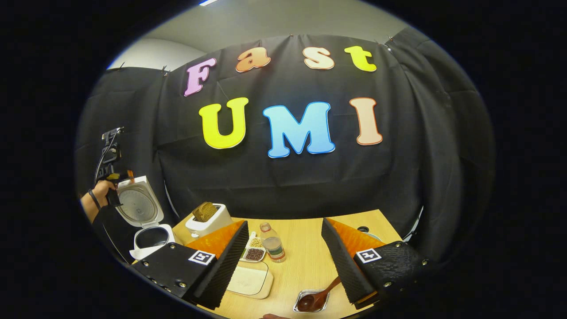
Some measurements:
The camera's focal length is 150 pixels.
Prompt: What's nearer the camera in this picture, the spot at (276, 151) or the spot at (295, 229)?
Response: the spot at (295, 229)

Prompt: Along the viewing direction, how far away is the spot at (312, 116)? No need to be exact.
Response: Estimated at 743 mm.

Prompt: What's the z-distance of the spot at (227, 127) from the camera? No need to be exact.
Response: 797 mm.

